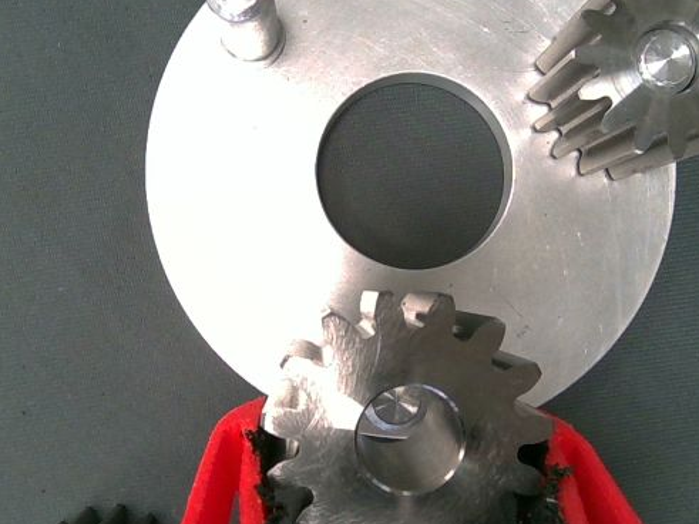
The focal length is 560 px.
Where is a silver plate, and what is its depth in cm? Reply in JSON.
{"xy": [459, 17], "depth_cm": 13.9}
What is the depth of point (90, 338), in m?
0.145
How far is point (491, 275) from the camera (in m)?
0.141
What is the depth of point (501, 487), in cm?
7.8
